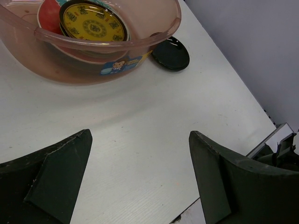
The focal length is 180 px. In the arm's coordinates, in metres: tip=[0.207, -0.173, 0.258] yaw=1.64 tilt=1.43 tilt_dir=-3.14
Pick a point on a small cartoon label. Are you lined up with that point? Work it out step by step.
Small cartoon label: pixel (121, 66)
Going straight down, the gripper lands at: (88, 182)
Error right in the picture ≈ 0.019 m
Error up in the picture ≈ 0.229 m
Picture right, in the arm's axes = (cos(yaw), sin(yaw)) = (cos(1.64), sin(1.64)) = (-0.069, 0.998)
Picture up, in the arm's axes = (-sin(yaw), cos(yaw)) = (-0.998, -0.069)
Move = error right × picture right + error up × picture up = 0.019 × (-0.069, 0.998) + 0.229 × (-0.998, -0.069) = (-0.230, 0.003) m
Target = tip + move = (0.207, -0.173) + (-0.230, 0.003) = (-0.023, -0.170) m
Length of the move = √((-0.230)² + 0.003²) = 0.230 m
Lined up (within 0.02 m)? 0.230 ≥ 0.02, so no
